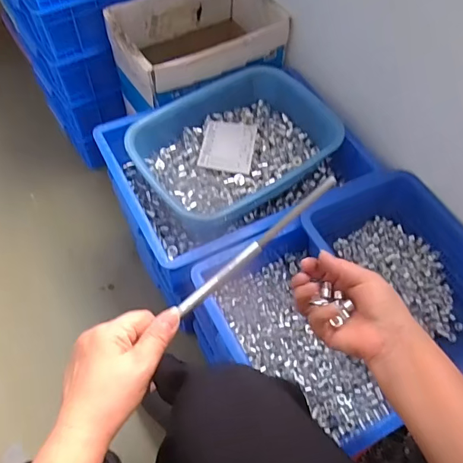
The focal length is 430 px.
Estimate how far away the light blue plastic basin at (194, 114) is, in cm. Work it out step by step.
Endpoints: (156, 194), (308, 89)
True size: about 32.9 cm
Apparent size = sqrt((308 - 156)^2 + (194 - 89)^2) = 185 px
Depth = focal length * true size / apparent size = 430 * 32.9 / 185 = 76.5 cm
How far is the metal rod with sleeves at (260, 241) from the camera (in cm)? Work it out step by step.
Endpoints: (179, 313), (336, 180)
True size: about 18.8 cm
Apparent size = sqrt((336 - 179)^2 + (313 - 180)^2) = 206 px
Depth = focal length * true size / apparent size = 430 * 18.8 / 206 = 39.2 cm
